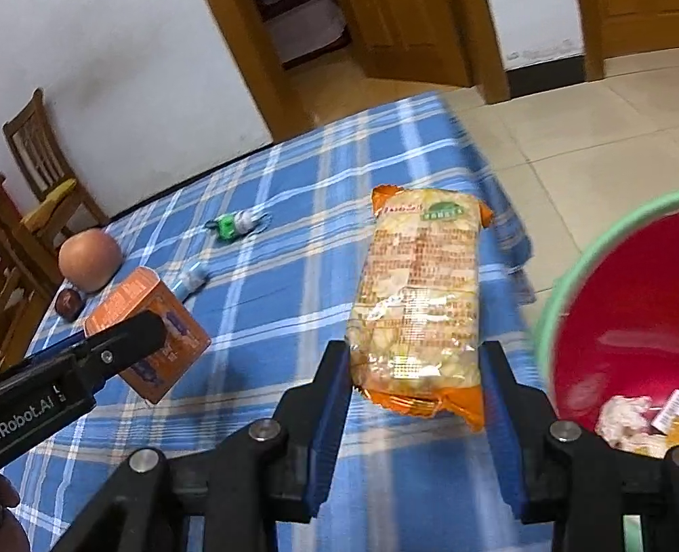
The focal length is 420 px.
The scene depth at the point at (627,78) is 126.4 cm.
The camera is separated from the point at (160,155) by 174.4 cm.
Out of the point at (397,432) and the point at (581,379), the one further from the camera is the point at (581,379).
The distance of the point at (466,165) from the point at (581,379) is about 19.8 cm.
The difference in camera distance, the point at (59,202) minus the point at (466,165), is 127.8 cm.
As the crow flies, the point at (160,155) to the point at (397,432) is 188.5 cm.
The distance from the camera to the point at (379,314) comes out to 12.8 cm.
